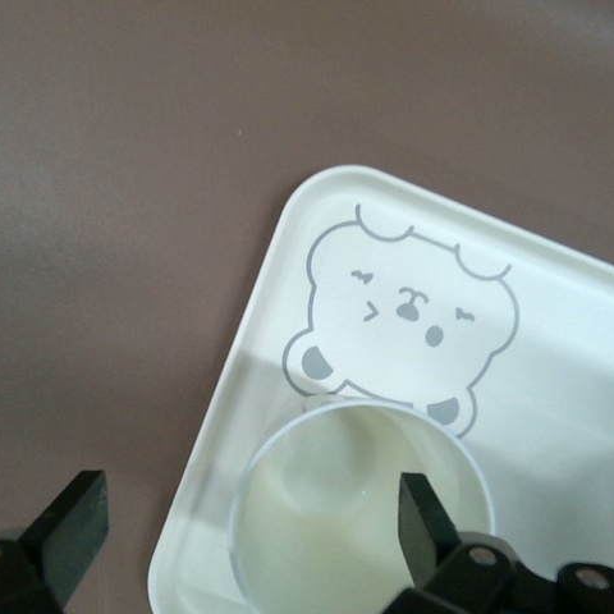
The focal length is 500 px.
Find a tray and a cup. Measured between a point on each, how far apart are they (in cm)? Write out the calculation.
Tray: at (587, 334), depth ≈ 23.3 cm
Cup: at (346, 512), depth ≈ 21.7 cm
Offset across the image ≈ 14.0 cm
Depth offset = 23.3 − 21.7 = 1.6 cm
Total distance = √(offset across the image² + depth offset²) = √(14.0² + 1.6²) = 14.1 cm
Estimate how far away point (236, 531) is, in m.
0.189
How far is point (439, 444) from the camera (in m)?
0.203
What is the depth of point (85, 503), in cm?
13.5
